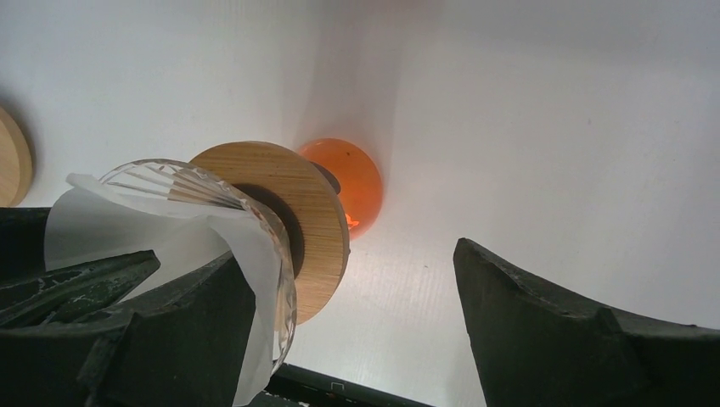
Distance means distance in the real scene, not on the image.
distance from the point at (520, 213) to the point at (48, 107) is roughly 460 mm
The point at (400, 108) appears at a camera distance of 290 mm.
From the viewpoint of this photo, the point at (407, 192) is 305 mm away.
The camera sees the point at (48, 107) at a depth of 364 mm.
The segment joining the point at (407, 192) and the point at (216, 101) has a length of 186 mm.
Of the two, the point at (520, 213) and the point at (180, 369), the one nearest the camera is the point at (180, 369).
The distance between the lens and the point at (18, 264) is 129 mm.
distance from the point at (400, 108) to the point at (18, 264) is roughly 242 mm
